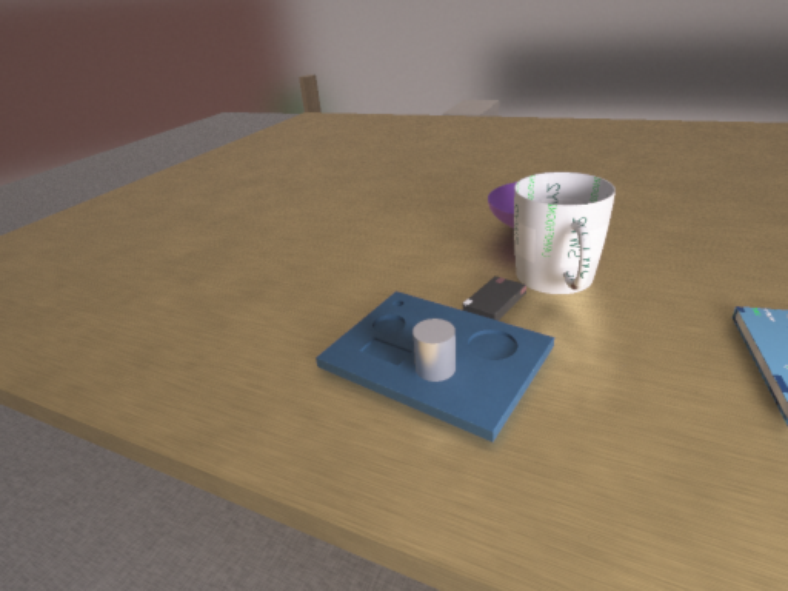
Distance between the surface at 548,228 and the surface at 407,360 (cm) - 19.0 cm
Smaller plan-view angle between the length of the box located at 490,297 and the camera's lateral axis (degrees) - 51°
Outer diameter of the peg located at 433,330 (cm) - 3.4 cm
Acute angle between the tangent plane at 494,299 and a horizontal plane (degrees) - 1°
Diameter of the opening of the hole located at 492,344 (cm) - 4.3 cm
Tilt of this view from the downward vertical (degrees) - 58°
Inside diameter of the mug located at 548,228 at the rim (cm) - 9.4 cm
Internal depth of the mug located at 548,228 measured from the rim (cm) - 9.9 cm
